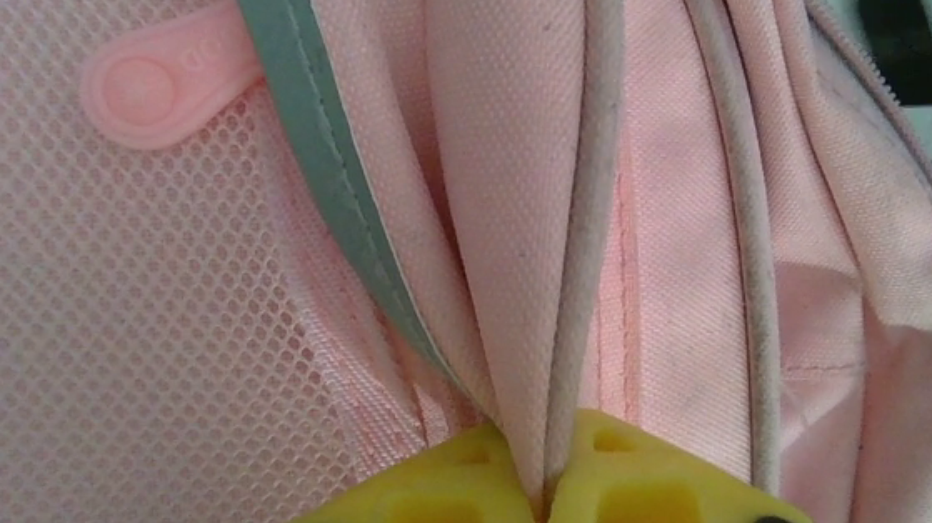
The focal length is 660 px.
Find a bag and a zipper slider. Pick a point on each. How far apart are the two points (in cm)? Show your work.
Bag: pixel (502, 134), depth ≈ 7.9 cm
Zipper slider: pixel (164, 77), depth ≈ 9.1 cm
Gap across the image ≈ 4.9 cm
Depth gap = 9.1 − 7.9 = 1.2 cm
Distance = √(gap across the image² + depth gap²) = √(4.9² + 1.2²) = 5.0 cm
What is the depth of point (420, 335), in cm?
8.6
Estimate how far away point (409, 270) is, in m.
0.08
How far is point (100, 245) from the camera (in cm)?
9.6
